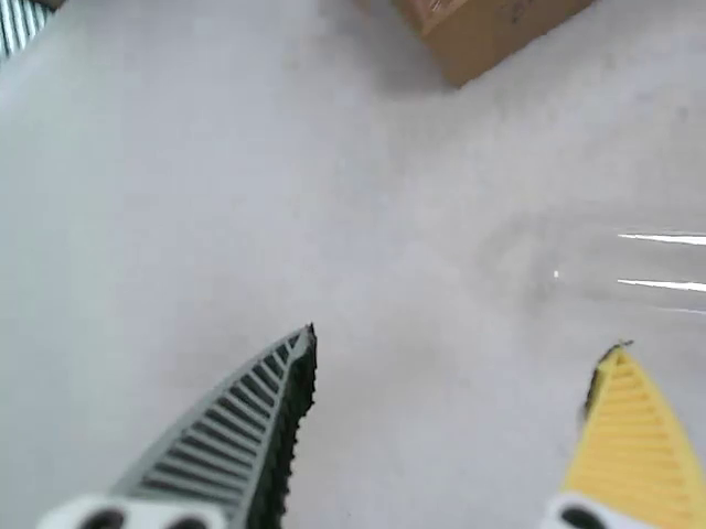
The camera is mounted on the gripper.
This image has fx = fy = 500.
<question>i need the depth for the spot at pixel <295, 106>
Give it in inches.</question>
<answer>12.0</answer>
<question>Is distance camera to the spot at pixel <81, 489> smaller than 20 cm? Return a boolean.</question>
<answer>false</answer>
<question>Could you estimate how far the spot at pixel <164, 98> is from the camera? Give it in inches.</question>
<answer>14.4</answer>
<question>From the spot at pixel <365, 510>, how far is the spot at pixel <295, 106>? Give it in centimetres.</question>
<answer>22.8</answer>
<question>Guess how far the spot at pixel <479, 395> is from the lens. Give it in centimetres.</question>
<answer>22.5</answer>
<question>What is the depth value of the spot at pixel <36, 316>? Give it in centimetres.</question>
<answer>39.4</answer>
